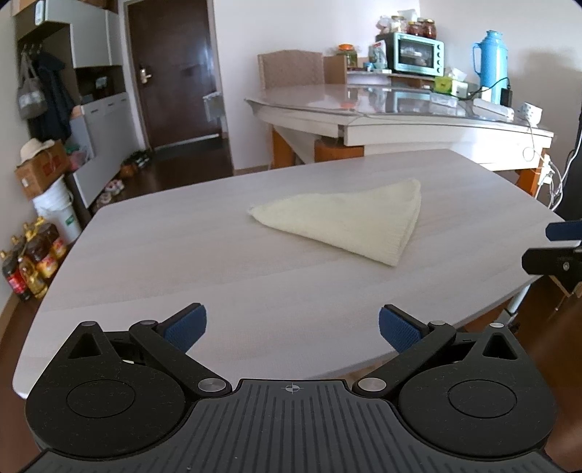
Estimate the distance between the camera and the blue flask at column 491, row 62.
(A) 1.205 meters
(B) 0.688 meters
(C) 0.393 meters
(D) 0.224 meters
(B) 0.688 meters

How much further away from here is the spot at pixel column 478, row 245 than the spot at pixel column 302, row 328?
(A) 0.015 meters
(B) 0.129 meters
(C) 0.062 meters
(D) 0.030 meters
(C) 0.062 meters

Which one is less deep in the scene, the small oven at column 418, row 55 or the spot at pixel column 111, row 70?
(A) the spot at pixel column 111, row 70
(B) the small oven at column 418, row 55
(B) the small oven at column 418, row 55

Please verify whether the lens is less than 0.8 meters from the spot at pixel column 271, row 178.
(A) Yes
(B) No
(A) Yes

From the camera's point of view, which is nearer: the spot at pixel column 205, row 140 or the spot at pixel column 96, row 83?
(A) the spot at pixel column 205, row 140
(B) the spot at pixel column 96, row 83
(B) the spot at pixel column 96, row 83

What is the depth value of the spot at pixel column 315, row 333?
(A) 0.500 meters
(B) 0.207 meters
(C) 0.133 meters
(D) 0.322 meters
(B) 0.207 meters

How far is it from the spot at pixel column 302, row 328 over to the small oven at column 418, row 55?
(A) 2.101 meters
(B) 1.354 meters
(A) 2.101 meters

